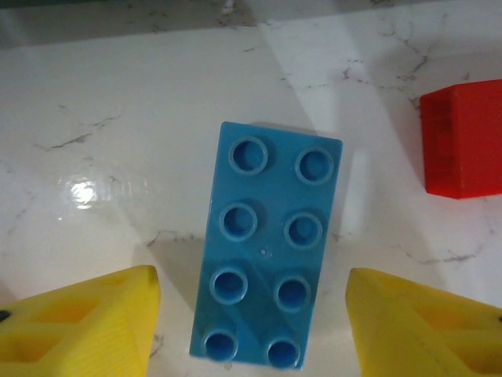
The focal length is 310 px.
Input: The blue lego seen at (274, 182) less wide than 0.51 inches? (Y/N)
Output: N
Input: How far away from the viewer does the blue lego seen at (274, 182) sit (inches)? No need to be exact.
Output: 3 inches
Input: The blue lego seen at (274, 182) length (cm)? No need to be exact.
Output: 6 centimetres
